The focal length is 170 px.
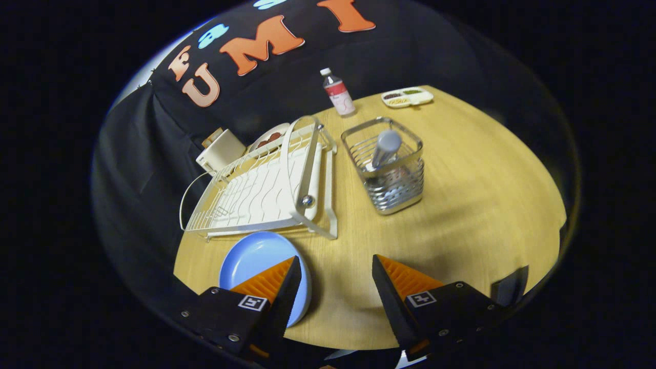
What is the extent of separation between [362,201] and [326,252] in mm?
96

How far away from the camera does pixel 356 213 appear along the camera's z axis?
0.737ft

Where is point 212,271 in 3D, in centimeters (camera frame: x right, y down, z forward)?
(-28.4, 21.6, 27.3)

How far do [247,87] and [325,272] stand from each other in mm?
836

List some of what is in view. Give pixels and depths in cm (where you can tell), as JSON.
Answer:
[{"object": "small bottle", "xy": [338, 93], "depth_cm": 38.4}, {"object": "white dish rack", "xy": [266, 189], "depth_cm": 36.7}, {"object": "white tray", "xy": [407, 97], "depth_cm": 37.3}, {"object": "white box", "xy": [221, 151], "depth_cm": 54.0}, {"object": "wooden table", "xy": [461, 205], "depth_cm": 15.8}, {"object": "spoon", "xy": [383, 148]}]

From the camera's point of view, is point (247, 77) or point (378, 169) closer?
point (378, 169)

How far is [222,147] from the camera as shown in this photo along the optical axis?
21.58 inches

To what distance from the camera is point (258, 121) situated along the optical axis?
706 millimetres

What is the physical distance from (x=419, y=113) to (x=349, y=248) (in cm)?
36.6

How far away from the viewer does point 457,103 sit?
0.942 ft

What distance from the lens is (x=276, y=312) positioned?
6.6 cm

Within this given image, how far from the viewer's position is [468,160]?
188 millimetres

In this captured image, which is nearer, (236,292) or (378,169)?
(236,292)

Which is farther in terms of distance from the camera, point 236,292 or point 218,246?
point 218,246

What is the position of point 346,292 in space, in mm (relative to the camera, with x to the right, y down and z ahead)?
(15, 130, 156)

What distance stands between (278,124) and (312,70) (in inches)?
13.64

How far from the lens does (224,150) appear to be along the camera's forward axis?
21.95 inches

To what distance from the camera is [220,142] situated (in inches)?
21.18
